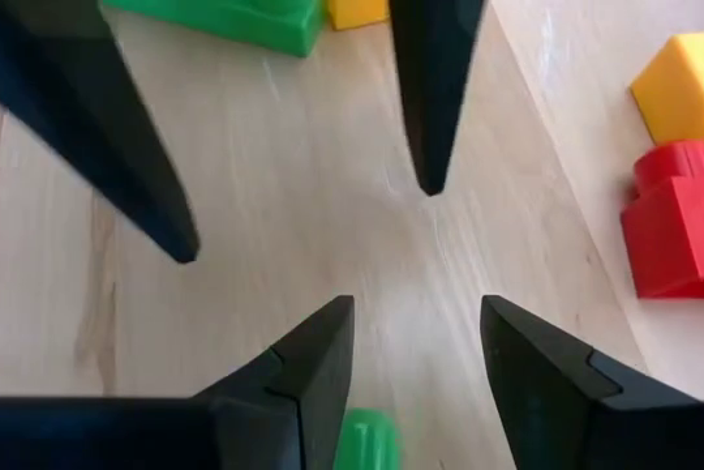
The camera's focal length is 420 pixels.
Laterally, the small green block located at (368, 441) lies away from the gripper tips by 0.013 m left.
